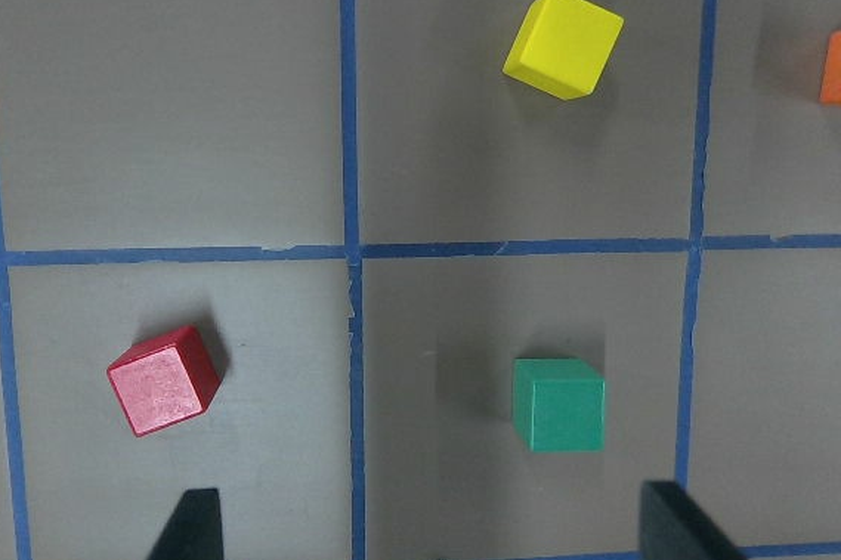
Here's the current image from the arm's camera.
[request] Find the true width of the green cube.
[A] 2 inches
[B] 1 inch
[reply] [A] 2 inches
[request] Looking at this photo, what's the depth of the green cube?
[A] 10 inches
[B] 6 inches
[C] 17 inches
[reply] [C] 17 inches
